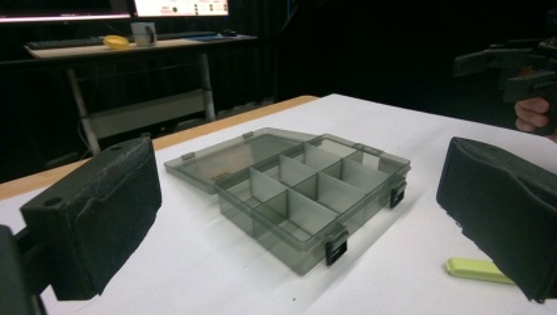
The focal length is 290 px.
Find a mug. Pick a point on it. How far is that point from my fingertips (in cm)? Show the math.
Where the fingertips would meet: pixel (304, 162), depth ≈ 11.2 cm
Mug: pixel (142, 33), depth ≈ 126.9 cm
Forward = object depth - fingertip depth = 126.9 - 11.2 = 115.7 cm
Right of the fingertips ≈ -62.0 cm
Down from the fingertips ≈ -56.0 cm
Straight-line distance = √(forward² + right² + down²) = √(115.7² + (-62.0)² + (-56.0)²) = 142.7 cm
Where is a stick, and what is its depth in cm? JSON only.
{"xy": [474, 269], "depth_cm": 23.5}
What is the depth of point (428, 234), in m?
0.290
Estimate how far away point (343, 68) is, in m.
1.308
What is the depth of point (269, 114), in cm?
63.8
